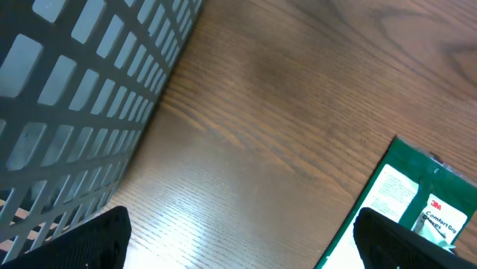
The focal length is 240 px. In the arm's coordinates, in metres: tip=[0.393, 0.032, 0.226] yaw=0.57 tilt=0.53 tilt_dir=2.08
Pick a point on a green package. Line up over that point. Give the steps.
Green package: pixel (416, 190)
Going straight down, the gripper lands at: (232, 172)
Error right in the picture ≈ 0.245 m
Error up in the picture ≈ -0.020 m
Picture right, in the arm's axes = (cos(yaw), sin(yaw)) = (cos(0.57), sin(0.57)) = (0.842, 0.540)
Picture up, in the arm's axes = (-sin(yaw), cos(yaw)) = (-0.540, 0.842)
Move = error right · picture right + error up · picture up = 0.245 · (0.842, 0.540) + (-0.020) · (-0.540, 0.842) = (0.217, 0.115) m
Goal = tip + move = (0.393, 0.032) + (0.217, 0.115) = (0.610, 0.147) m
Length of the move = √(0.217² + 0.115²) = 0.246 m
Lined up to begin with (within 0.02 m)? 0.246 ≥ 0.02, so no
